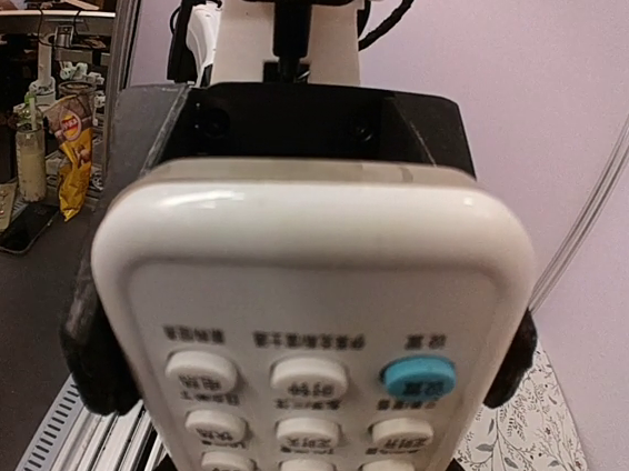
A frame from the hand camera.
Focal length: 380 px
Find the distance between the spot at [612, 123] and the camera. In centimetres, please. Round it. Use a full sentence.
The depth of the spot at [612, 123] is 61 centimetres.
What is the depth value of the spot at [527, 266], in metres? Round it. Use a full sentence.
The spot at [527, 266] sits 0.03 metres from the camera.
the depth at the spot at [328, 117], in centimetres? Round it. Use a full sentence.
Looking through the camera, the spot at [328, 117] is about 10 centimetres away.
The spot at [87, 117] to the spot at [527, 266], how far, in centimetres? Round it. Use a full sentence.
Measured in 3D, the distance from the spot at [87, 117] to the spot at [527, 266] is 84 centimetres.
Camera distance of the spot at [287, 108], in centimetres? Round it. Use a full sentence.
The camera sees the spot at [287, 108] at a depth of 10 centimetres.
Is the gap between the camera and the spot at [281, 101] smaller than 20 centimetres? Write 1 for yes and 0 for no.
1
